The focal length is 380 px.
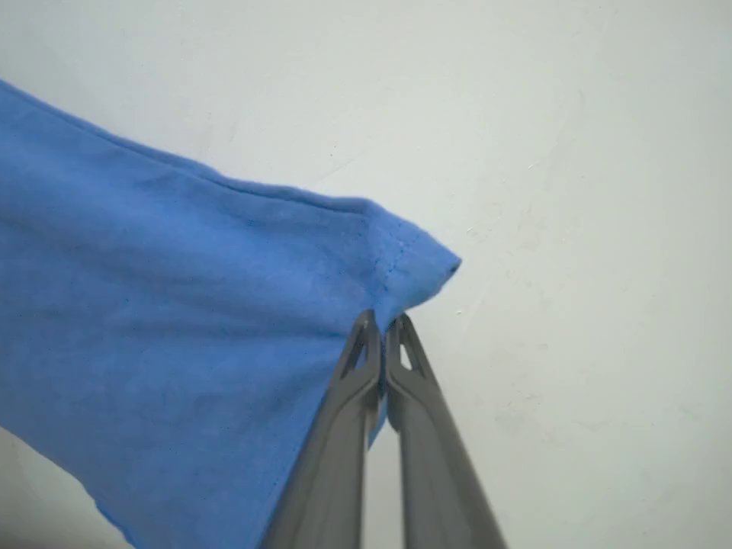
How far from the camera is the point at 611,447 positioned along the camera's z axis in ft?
0.823

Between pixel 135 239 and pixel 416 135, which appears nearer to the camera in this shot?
pixel 135 239

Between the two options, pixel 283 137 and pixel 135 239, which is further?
pixel 283 137

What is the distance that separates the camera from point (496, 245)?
0.757ft

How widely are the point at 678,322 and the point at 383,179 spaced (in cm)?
21.1

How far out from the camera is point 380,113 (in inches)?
8.94

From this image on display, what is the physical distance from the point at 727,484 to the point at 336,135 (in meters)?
0.375

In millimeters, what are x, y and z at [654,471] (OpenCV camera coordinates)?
(214, 146, 249)

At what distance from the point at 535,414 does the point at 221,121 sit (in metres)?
0.291

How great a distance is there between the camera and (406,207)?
0.786 feet

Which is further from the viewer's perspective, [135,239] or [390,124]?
[390,124]

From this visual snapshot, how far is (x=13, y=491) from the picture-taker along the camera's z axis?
0.360 meters

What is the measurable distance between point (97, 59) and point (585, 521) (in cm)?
48.0

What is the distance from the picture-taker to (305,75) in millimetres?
234

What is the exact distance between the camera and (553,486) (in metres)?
0.264

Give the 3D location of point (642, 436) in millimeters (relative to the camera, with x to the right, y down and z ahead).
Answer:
(199, 116, 245)

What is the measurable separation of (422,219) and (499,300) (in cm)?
7.4

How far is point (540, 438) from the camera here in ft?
0.848

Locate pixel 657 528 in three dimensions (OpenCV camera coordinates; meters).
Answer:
(0.229, 0.198, 0.257)

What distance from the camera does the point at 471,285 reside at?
0.243 meters

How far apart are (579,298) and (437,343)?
9.7 centimetres
